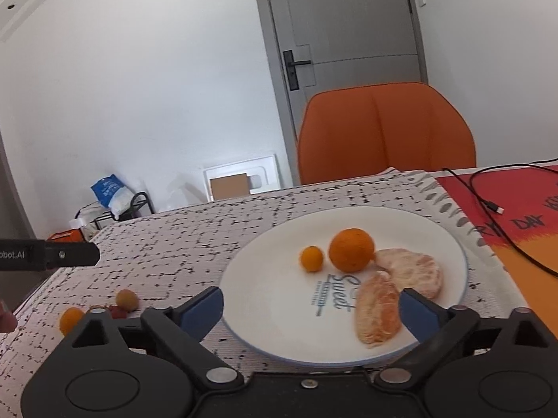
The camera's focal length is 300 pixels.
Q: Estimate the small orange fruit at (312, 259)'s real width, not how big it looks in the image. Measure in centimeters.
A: About 2.3 cm across.
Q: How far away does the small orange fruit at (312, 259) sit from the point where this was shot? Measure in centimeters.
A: It's about 28.3 cm away.
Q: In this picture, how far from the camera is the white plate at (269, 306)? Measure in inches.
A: About 9.9 in from the camera.
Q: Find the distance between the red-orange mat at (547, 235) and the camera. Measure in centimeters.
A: The depth is 27.0 cm.
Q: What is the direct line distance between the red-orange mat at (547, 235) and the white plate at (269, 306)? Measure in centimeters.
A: Around 32.5 cm.
